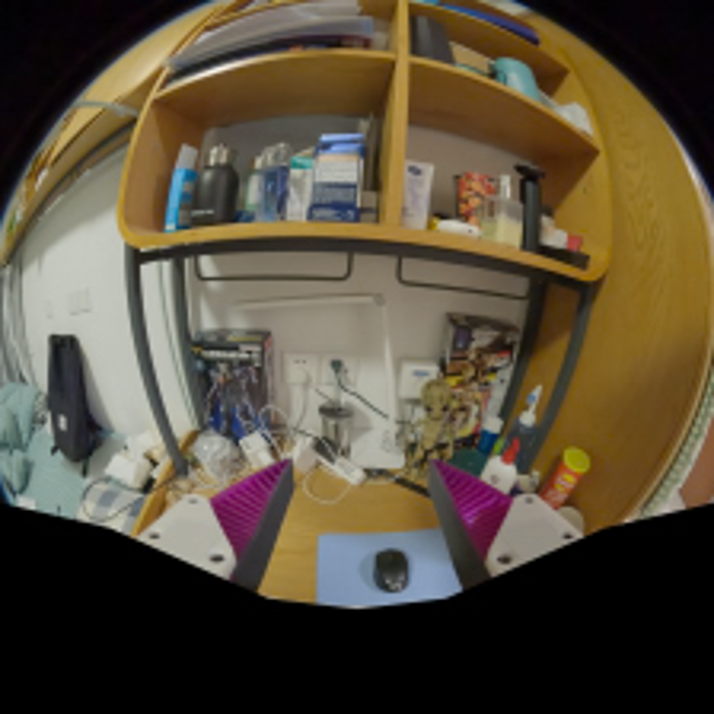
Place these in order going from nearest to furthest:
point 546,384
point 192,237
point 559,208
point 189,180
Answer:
1. point 192,237
2. point 189,180
3. point 559,208
4. point 546,384

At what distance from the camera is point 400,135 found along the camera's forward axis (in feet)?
0.863

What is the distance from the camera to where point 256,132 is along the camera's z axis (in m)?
0.430

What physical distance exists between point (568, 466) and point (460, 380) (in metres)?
0.342

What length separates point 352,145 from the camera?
0.290 m

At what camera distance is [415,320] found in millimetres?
656

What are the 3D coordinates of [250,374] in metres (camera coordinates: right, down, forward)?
(-0.246, 0.042, 0.606)

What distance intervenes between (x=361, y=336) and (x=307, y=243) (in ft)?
0.920

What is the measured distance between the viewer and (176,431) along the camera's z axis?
2.442 feet

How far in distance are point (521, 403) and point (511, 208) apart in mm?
574

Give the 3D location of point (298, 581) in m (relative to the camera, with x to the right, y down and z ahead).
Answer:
(-0.108, 0.409, 0.368)

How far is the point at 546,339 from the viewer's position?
0.590m

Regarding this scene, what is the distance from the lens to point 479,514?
0.300 ft

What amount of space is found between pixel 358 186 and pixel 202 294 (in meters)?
0.493

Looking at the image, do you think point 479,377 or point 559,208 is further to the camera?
point 479,377

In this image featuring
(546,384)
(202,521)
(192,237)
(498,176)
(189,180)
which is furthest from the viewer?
(546,384)

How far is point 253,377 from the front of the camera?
0.611 metres

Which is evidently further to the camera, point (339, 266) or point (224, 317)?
point (224, 317)

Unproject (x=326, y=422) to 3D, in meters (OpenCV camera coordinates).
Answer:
(-0.075, 0.160, 0.658)

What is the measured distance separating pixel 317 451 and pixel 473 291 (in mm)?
479

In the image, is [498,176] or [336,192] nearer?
[336,192]

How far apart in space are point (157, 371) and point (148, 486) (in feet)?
1.180

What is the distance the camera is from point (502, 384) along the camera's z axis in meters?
0.653
